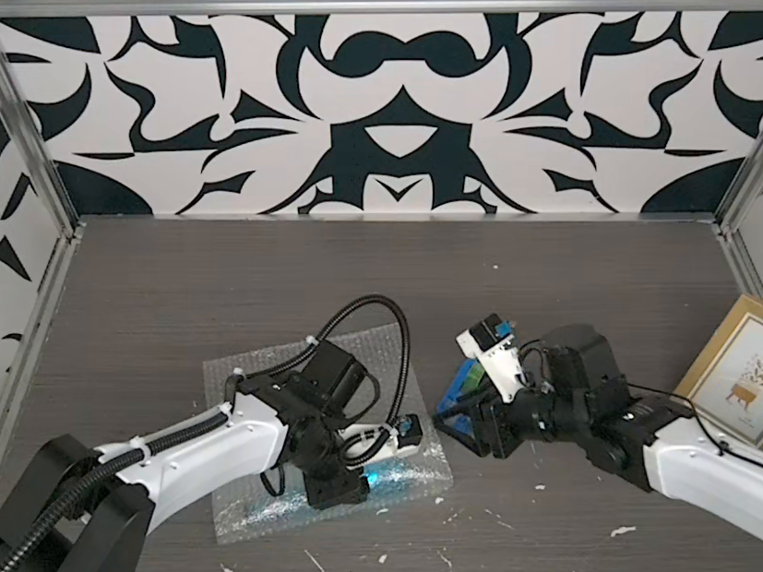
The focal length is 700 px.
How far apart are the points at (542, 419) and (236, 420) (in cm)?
32.3
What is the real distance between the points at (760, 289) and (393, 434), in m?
0.794
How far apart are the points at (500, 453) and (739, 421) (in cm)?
41.7
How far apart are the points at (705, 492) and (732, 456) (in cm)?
3.7
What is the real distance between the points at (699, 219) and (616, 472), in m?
0.784
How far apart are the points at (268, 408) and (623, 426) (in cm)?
32.6
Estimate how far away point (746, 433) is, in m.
0.942
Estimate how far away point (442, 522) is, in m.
0.895
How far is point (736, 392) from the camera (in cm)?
94.1
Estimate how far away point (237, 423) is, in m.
0.592
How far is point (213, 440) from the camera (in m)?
0.558
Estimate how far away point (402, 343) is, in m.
0.791
